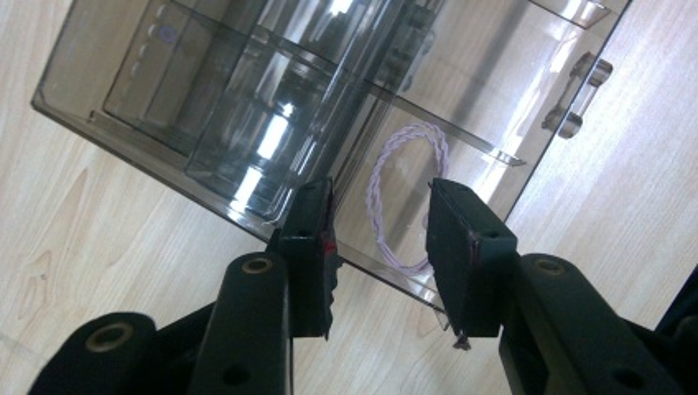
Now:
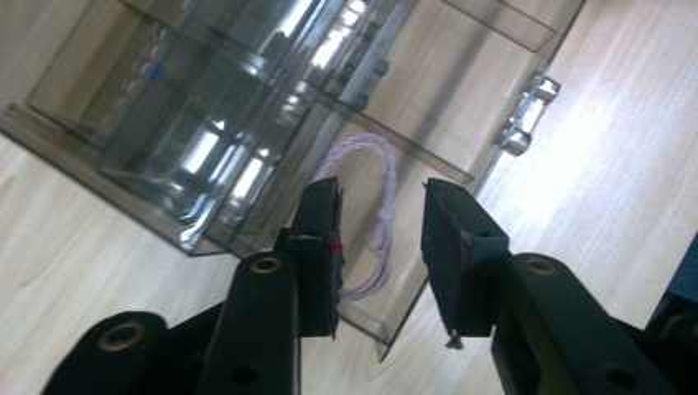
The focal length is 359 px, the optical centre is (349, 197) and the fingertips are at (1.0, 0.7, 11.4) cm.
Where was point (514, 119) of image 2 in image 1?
[565, 105]
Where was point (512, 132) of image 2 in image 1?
[565, 119]
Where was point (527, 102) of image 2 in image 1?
[579, 88]
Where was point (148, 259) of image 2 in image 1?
[214, 238]
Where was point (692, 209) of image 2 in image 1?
out of view
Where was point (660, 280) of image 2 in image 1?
out of view
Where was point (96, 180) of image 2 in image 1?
[180, 179]
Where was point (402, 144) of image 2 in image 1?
[454, 131]
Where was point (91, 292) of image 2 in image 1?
[168, 268]
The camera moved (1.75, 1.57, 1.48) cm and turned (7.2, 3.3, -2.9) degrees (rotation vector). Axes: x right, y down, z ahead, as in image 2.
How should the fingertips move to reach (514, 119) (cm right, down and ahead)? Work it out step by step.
Same point in image 1: (565, 105)
Lens distortion: small
With the camera's turn undone = (565, 105) rotated by (-7.2, -3.3, 2.9) degrees = (537, 164)
Disparity in y = 164 - 119 = 45 px
Pixels from centre = 164 - 197 = -33 px
Depth = (focal length * move down - pixels from centre * move ahead) / disparity = (359 * 1.57 - (-33) * 1.48) / 45 = (563.63 - (-48.84)) / 45 = 612.47 / 45 = 13.6 cm
Right of the camera = (x - centre x) * depth / focal length = (514 - 349) * 13.6 / 359 = 6.3 cm
Down from the camera = (y - centre y) * depth / focal length = (119 - 197) * 13.6 / 359 = -3.0 cm
Offset = (right, down, depth) - fingertips = (6.3, -3.0, 13.6) - (1.0, 0.7, 11.4) = (5.3, -3.7, 2.2) cm
Would closing now pinch that exact spot? no
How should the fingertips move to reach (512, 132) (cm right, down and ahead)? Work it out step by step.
Same point in image 1: (565, 119)
Lens distortion: small
With the camera's turn undone = (565, 119) rotated by (-7.2, -3.3, 2.9) degrees = (537, 177)
Disparity in y = 177 - 132 = 45 px
Pixels from centre = 177 - 197 = -20 px
Depth = (focal length * move down - pixels from centre * move ahead) / disparity = (359 * 1.57 - (-20) * 1.48) / 45 = (563.63 - (-29.6)) / 45 = 593.23 / 45 = 13.2 cm
Right of the camera = (x - centre x) * depth / focal length = (512 - 349) * 13.2 / 359 = 6.0 cm
Down from the camera = (y - centre y) * depth / focal length = (132 - 197) * 13.2 / 359 = -2.4 cm
Offset = (right, down, depth) - fingertips = (6.0, -2.4, 13.2) - (1.0, 0.7, 11.4) = (5.0, -3.1, 1.8) cm
Would closing now pinch that exact spot? no
